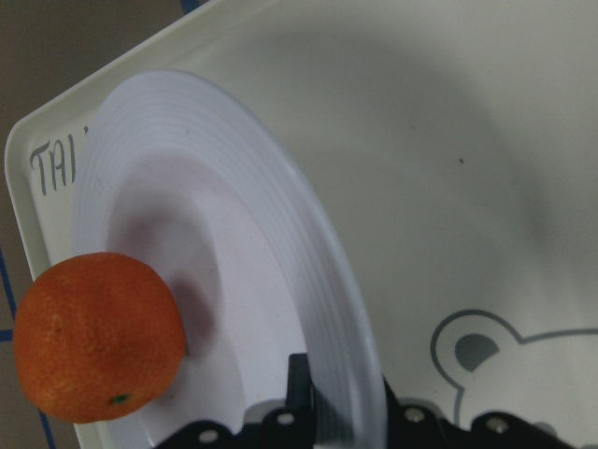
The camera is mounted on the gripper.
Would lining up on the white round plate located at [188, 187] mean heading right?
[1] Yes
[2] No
[2]
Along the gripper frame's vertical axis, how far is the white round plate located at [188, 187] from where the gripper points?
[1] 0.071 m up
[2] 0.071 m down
[1]
